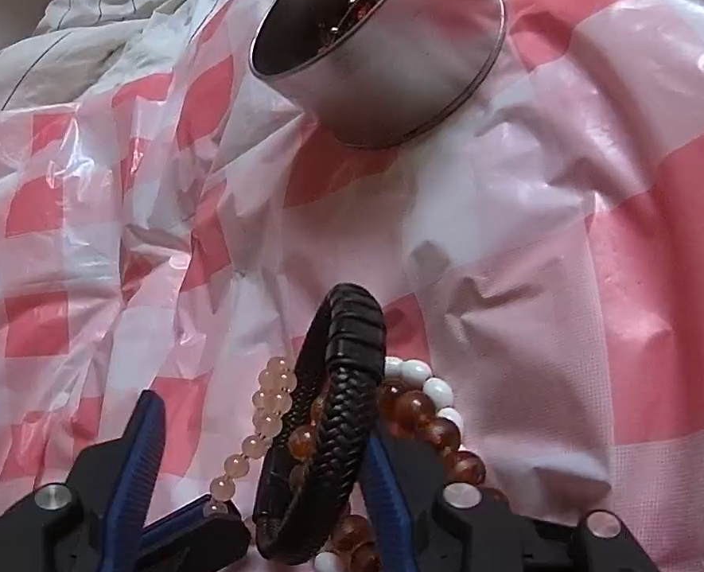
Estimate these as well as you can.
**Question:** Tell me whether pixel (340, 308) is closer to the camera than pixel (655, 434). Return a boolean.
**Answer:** false

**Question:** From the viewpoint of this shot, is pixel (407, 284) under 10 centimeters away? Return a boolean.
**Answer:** false

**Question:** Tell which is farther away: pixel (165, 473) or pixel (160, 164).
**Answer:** pixel (160, 164)

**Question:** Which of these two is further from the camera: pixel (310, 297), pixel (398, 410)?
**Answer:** pixel (310, 297)

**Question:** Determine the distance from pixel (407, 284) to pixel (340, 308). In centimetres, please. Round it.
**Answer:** 4

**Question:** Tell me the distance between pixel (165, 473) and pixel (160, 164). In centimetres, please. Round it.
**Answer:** 23

